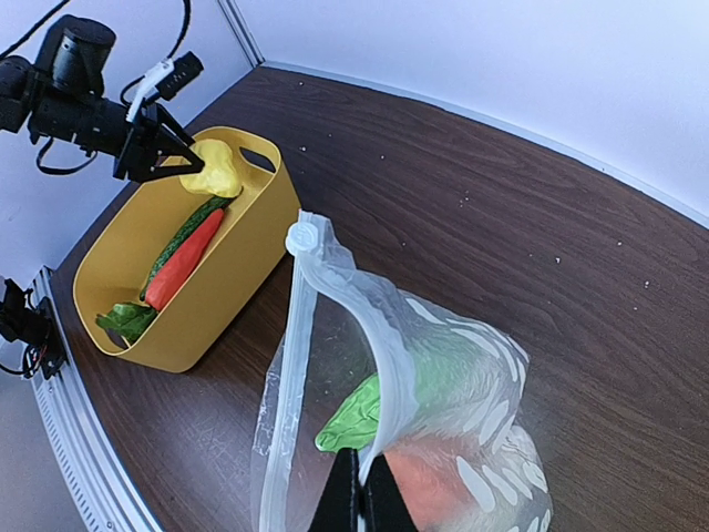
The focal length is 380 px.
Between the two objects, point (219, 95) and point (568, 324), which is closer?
point (568, 324)

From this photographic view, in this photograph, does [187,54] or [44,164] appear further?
[44,164]

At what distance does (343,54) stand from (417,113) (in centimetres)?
21.1

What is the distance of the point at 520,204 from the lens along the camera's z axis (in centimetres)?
43.0

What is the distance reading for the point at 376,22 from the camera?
52.0 cm

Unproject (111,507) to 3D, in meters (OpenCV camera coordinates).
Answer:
(-0.334, 0.327, 0.353)

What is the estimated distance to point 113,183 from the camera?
731 mm

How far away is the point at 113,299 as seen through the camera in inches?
17.86

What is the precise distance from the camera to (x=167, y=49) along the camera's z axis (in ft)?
2.215

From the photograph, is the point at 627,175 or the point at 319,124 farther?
the point at 319,124

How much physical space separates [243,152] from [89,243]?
0.444m

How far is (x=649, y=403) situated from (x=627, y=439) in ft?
0.143

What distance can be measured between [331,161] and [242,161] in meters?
0.134

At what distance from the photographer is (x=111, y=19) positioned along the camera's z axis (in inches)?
21.27

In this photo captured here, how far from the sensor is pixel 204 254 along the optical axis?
51.8 centimetres

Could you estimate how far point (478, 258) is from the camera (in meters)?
0.411

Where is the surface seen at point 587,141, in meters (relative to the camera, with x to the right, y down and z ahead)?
(0.312, -0.168, 0.432)
